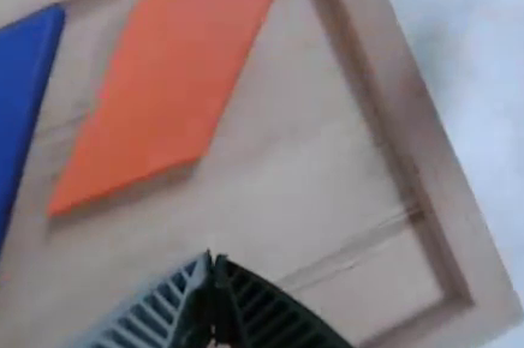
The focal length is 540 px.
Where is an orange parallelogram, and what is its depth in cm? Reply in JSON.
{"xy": [180, 52], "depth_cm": 11.5}
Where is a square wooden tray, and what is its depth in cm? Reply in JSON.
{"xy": [331, 187], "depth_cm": 12.6}
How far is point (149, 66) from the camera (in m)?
0.115
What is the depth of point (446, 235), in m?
0.126
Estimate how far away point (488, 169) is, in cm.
13.1
